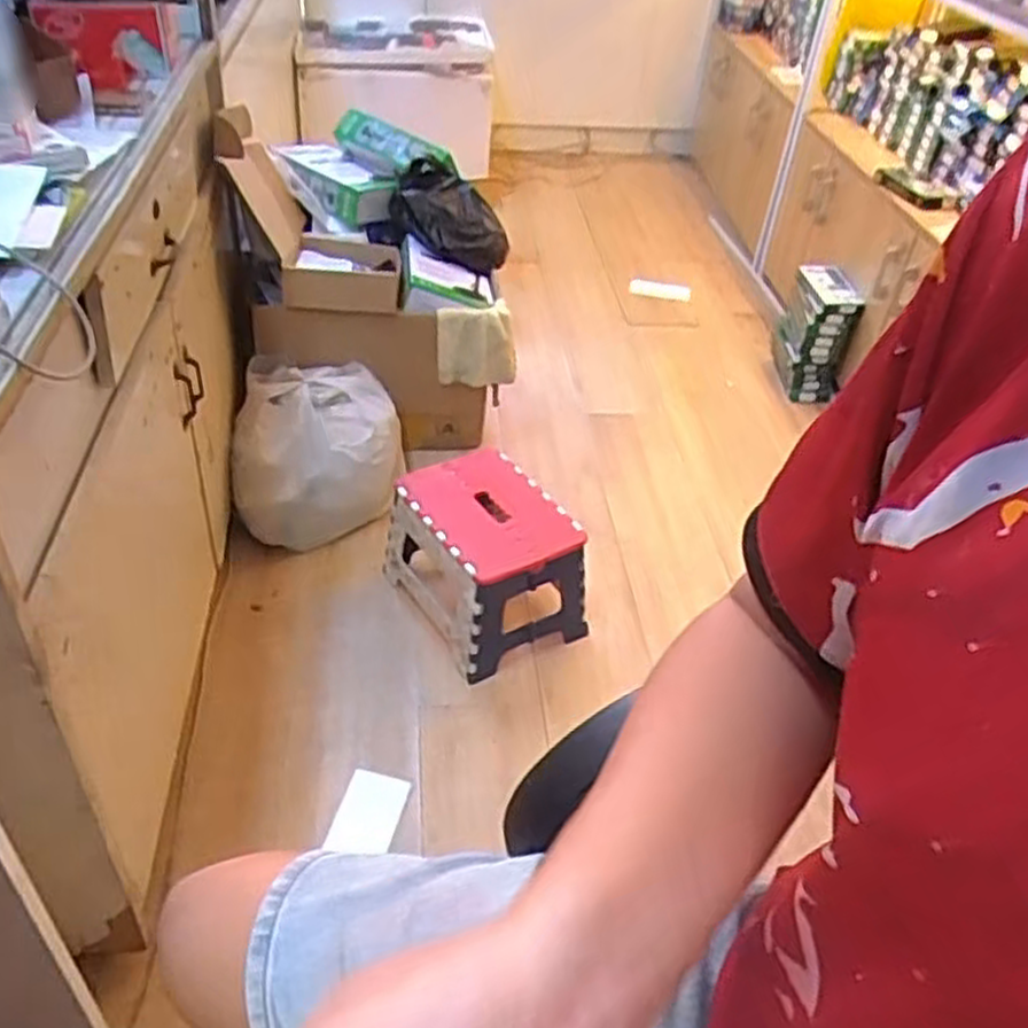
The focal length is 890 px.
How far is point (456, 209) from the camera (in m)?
1.719
